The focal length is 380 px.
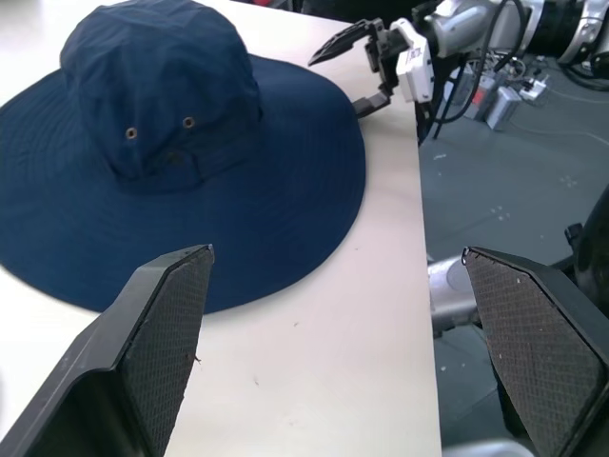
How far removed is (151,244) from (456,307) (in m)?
0.37

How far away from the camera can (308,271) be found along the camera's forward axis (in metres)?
0.30

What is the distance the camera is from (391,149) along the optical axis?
1.340 ft

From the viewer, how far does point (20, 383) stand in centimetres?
22.9

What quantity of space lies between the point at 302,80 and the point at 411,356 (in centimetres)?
33.7

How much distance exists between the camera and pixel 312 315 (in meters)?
0.28

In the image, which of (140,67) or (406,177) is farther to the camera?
(406,177)

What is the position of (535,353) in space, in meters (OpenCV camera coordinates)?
(0.046, 0.024, 0.071)

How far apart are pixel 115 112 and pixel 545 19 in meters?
0.42

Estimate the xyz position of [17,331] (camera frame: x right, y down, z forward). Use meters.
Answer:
(-0.187, 0.066, 0.245)

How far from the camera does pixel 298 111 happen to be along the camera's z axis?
0.40 m

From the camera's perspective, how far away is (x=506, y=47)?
1.286ft

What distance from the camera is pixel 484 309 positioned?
91 mm

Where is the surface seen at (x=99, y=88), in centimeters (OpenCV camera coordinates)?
(-15.1, -10.8, 27.7)

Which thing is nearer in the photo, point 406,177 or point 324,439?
point 324,439

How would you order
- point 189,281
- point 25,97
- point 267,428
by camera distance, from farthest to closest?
point 25,97, point 267,428, point 189,281

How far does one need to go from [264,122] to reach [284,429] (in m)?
0.28

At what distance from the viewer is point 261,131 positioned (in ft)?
1.17

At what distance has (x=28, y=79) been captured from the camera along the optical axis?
16.09 inches

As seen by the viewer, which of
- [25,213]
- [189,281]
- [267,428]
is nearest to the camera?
[189,281]

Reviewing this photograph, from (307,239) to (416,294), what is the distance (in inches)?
3.91

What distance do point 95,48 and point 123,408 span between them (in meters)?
0.31
